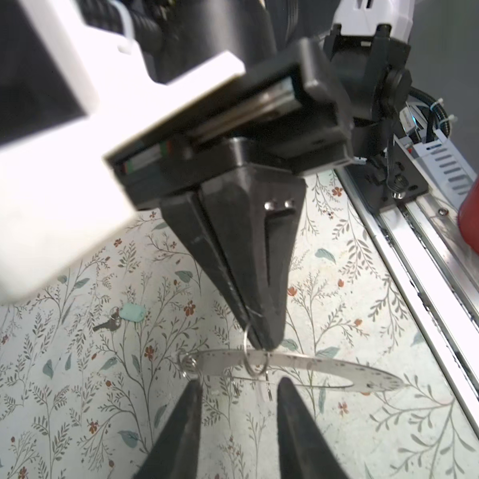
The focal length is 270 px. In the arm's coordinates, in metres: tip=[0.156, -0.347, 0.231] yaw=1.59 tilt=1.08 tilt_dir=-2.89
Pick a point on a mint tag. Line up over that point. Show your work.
Mint tag: at (132, 311)
Where the gripper would land: (323, 411)
Gap right in the picture: about -0.255 m
Gap up in the picture: about 0.125 m
Picture right, in the arm's axes = (cos(yaw), sin(yaw)) = (cos(1.59), sin(1.59)) = (-0.019, 1.000)
Picture up, in the arm's axes = (-sin(yaw), cos(yaw)) = (-1.000, -0.019)
Move = gap right * picture right + gap up * picture up = -0.255 * (-0.019, 1.000) + 0.125 * (-1.000, -0.019) = (-0.120, -0.257) m
Target = tip + move = (0.156, -0.347) + (-0.120, -0.257) = (0.036, -0.604) m
Distance to move = sqrt((-0.120)^2 + (-0.257)^2) = 0.284 m
Lined up before moving (within 0.02 m)? 0.284 >= 0.02, so no
